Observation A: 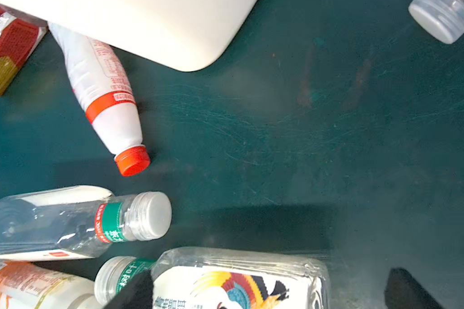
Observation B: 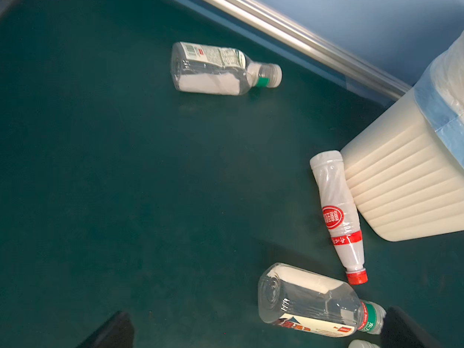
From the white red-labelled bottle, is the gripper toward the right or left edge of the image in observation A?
Right
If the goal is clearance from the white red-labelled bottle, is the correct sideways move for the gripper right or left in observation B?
Left
